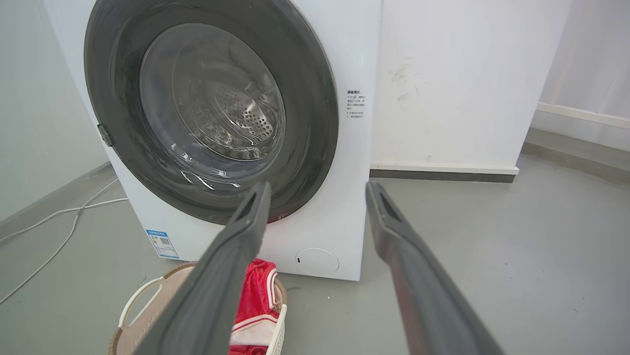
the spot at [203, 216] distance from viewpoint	22 inches
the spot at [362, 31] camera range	14 inches
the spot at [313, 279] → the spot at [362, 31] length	25 inches
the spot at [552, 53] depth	32 inches
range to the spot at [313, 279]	28 inches
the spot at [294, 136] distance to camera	17 inches
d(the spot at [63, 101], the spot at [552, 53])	79 inches
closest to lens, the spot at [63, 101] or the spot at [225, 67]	the spot at [225, 67]
